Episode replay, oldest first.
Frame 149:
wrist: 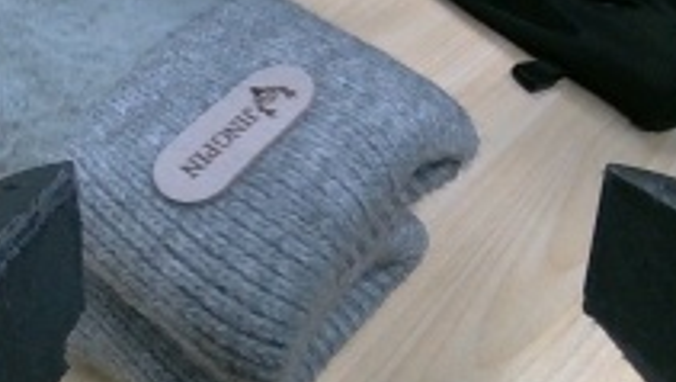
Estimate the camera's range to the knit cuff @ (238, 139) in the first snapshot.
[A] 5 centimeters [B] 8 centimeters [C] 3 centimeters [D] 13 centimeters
[D] 13 centimeters
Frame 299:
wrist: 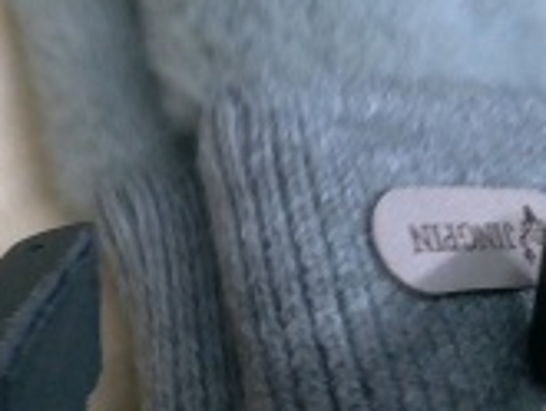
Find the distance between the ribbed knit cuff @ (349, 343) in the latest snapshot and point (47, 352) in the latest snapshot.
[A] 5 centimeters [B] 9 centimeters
[A] 5 centimeters
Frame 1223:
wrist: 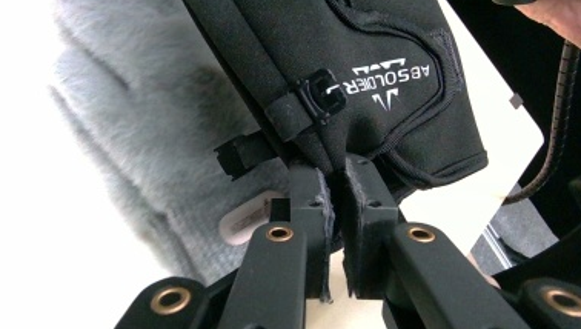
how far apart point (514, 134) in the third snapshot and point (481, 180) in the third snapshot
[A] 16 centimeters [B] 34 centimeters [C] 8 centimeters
[A] 16 centimeters
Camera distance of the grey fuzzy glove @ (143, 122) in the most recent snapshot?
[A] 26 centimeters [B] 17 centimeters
[B] 17 centimeters
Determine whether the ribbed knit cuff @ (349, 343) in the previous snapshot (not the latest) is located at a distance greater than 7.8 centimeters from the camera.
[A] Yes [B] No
[A] Yes
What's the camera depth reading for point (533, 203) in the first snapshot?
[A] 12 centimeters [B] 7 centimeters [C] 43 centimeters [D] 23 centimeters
[D] 23 centimeters
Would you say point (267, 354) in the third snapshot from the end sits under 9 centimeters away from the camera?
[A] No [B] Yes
[A] No
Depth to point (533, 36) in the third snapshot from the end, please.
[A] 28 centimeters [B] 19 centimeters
[A] 28 centimeters
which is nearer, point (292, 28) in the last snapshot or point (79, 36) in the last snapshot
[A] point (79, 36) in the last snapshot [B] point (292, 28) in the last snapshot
[B] point (292, 28) in the last snapshot
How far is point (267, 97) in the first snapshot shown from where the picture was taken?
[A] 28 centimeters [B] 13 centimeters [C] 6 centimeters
[B] 13 centimeters
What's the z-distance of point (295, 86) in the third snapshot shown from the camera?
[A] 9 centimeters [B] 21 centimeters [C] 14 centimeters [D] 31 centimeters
[A] 9 centimeters
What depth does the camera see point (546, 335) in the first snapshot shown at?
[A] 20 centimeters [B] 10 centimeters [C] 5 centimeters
[A] 20 centimeters
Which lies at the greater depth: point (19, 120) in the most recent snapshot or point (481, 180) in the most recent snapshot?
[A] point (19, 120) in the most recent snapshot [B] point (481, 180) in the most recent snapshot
[B] point (481, 180) in the most recent snapshot
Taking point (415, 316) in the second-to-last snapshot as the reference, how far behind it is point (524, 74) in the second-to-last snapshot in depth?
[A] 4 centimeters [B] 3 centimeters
[B] 3 centimeters
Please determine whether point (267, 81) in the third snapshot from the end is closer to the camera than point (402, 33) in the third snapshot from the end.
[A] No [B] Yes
[B] Yes
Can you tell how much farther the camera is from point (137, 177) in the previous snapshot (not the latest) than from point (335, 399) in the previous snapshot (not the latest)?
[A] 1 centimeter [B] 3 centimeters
[B] 3 centimeters
